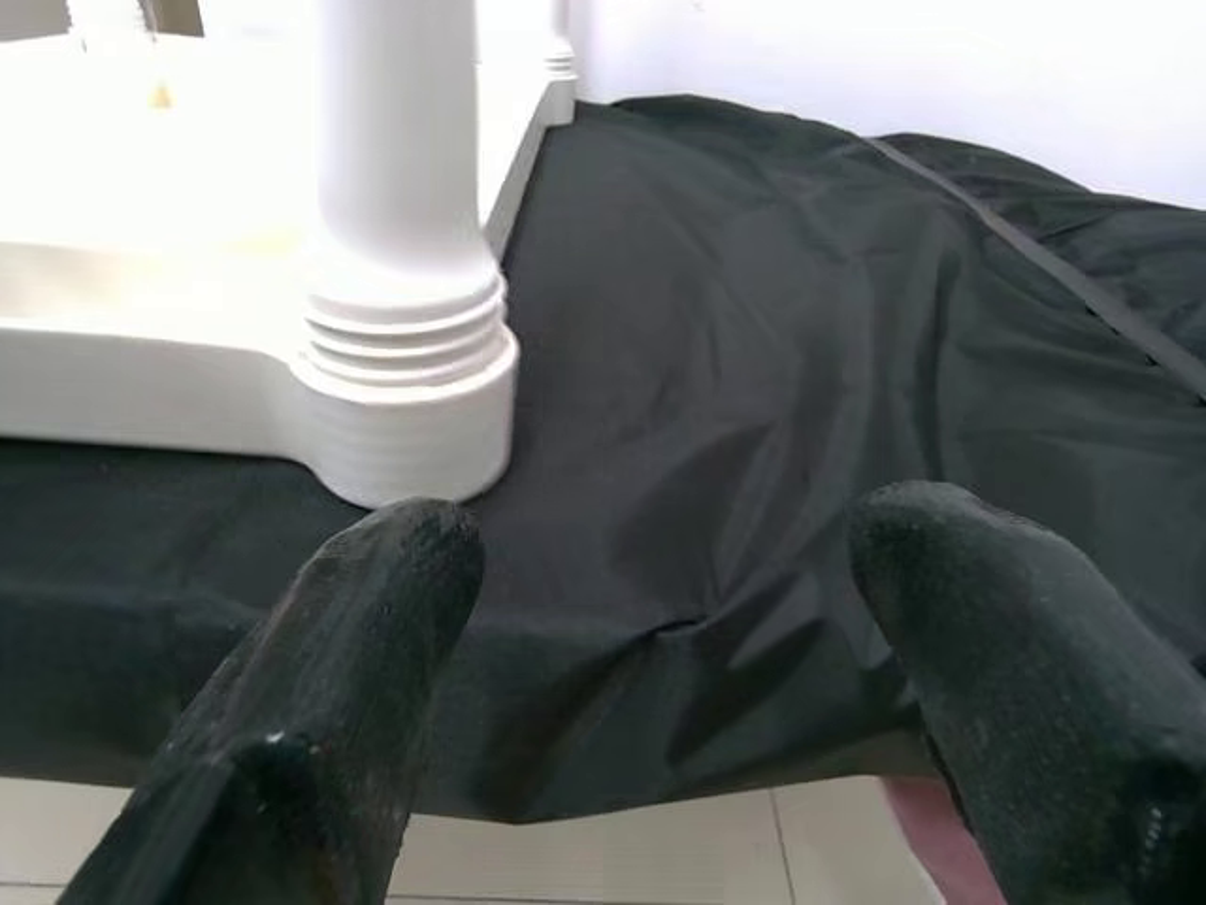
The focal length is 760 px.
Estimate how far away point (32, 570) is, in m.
0.188
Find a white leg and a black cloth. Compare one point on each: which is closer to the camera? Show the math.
White leg: pixel (407, 362), depth ~ 20.0 cm
Black cloth: pixel (660, 560), depth ~ 22.1 cm
Compare the depths: 20.0 < 22.1
Closer: white leg
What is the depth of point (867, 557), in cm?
10.0
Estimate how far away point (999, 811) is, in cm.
7.0
